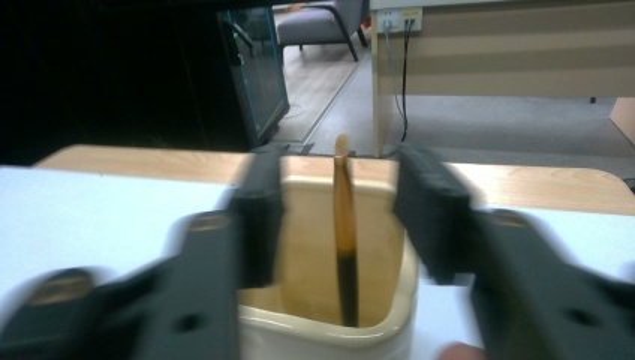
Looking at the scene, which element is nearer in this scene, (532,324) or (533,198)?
(532,324)

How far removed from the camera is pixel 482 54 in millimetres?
1247

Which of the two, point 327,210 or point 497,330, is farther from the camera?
point 327,210

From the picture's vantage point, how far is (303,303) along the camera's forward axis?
21.2 centimetres

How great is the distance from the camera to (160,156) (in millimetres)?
490

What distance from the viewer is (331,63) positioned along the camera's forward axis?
3.144 metres

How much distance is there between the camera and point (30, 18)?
3.525 feet

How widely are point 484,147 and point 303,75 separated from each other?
1795mm

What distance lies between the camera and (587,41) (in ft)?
3.723

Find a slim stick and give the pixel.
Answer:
[345, 225]

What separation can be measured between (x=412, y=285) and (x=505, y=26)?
1.386 metres

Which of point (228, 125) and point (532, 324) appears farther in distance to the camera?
point (228, 125)

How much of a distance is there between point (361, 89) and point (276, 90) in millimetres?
796

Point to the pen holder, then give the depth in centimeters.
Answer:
[330, 332], 10.0 centimeters

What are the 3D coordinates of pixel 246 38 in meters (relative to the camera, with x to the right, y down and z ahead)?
(-0.313, -0.626, 1.439)

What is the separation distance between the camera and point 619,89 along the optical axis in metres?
1.190

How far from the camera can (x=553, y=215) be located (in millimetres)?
278

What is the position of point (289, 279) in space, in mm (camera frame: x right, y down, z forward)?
(-17, 63, 205)

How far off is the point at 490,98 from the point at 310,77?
1.456 meters
